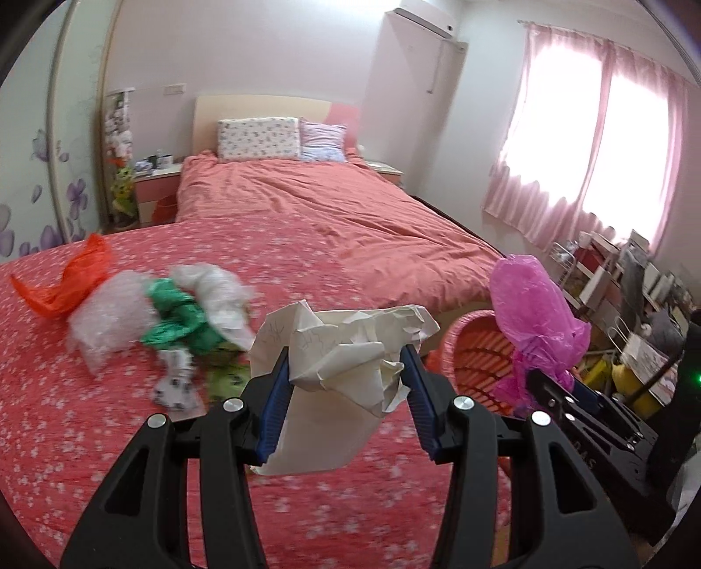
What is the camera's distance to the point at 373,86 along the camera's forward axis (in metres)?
2.098

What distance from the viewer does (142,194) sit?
145.9cm

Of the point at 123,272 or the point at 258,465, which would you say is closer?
the point at 258,465

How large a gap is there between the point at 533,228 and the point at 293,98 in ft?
7.601

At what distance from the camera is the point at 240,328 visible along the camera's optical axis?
0.743 feet

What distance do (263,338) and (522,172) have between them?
2.621 m

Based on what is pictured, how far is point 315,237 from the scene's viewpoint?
0.457 metres

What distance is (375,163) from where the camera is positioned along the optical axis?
249.1cm

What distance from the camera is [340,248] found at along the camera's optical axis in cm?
93.8

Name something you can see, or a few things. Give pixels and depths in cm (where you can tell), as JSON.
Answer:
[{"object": "floral bedspread", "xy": [88, 415]}, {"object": "orange bag", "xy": [65, 280]}, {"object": "crumpled white paper", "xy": [345, 350], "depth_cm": 10.1}, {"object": "green wrapper", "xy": [179, 324], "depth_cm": 22.8}]

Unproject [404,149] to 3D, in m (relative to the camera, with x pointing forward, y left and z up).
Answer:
(2.716, -0.622, 1.525)

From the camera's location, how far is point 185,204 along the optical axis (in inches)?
45.29

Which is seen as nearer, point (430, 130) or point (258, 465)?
point (258, 465)

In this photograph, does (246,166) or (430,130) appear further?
(430,130)

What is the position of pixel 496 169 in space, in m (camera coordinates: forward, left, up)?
(2.111, -1.394, 1.105)

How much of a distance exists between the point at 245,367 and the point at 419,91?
3.135 metres

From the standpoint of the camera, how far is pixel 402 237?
3.708 ft

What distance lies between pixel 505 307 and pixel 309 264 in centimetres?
27.1
